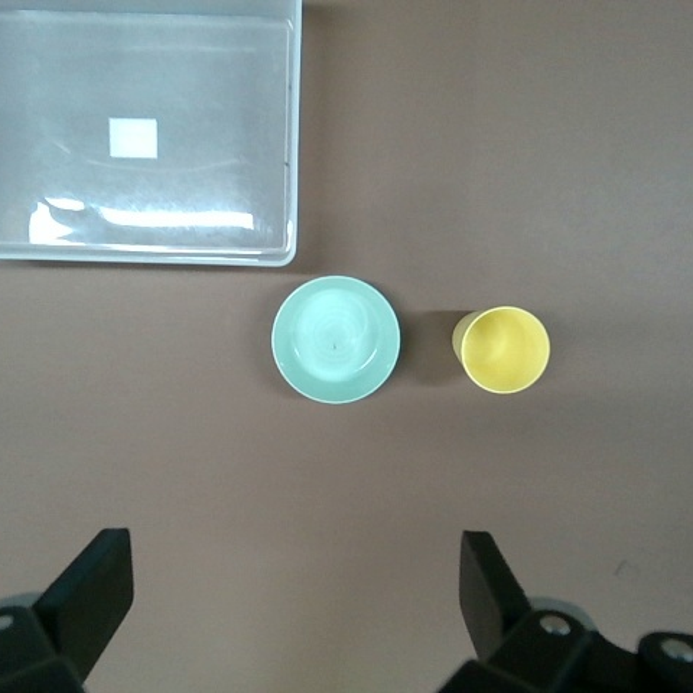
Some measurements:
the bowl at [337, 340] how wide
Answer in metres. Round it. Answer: 0.12
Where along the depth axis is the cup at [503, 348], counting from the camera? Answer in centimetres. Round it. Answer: 56
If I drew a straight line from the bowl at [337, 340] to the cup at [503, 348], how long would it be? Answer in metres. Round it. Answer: 0.17
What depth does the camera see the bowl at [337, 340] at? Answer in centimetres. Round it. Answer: 56
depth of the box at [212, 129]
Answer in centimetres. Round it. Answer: 53
